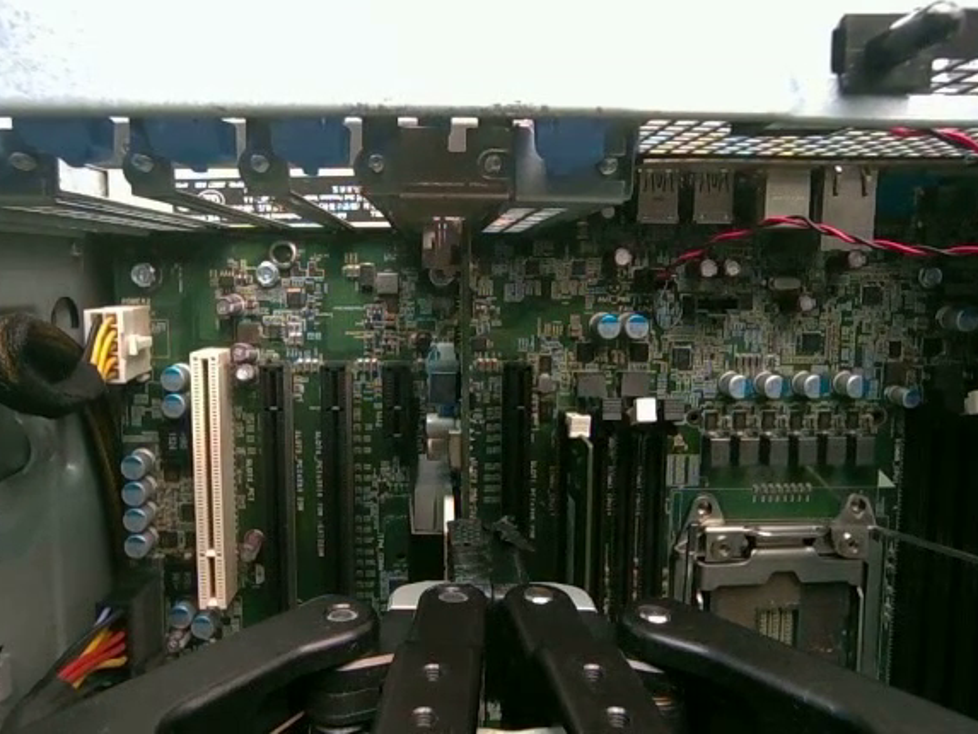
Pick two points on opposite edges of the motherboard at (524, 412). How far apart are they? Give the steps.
Real size ≈ 27.3 cm
Endpoints: (123, 400), (903, 425)
Size in pixels = √((903 - 123)² + (425 - 400)²) = 780 px
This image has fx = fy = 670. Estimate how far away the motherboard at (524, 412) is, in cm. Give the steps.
Depth = focal length × real size / size in pixels = 670 × 27.3 / 780 = 23.4 cm
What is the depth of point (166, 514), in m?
0.231
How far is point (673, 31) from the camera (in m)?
0.077
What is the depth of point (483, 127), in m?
0.113
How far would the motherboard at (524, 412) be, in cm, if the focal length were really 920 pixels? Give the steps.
Depth = focal length × real size / size in pixels = 920 × 27.3 / 780 = 32.2 cm
